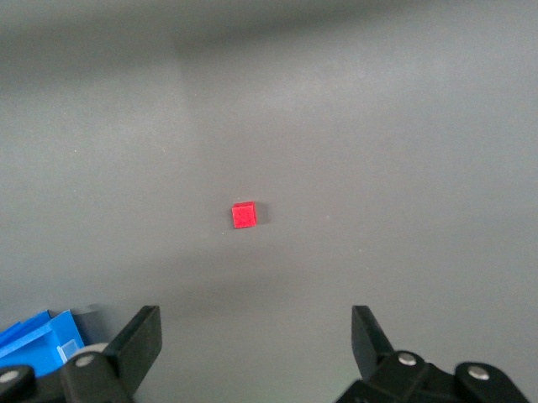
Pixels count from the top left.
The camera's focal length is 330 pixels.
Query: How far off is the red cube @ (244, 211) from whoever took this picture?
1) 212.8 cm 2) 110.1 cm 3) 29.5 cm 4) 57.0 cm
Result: 4)
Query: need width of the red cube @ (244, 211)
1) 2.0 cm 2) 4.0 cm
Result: 2)
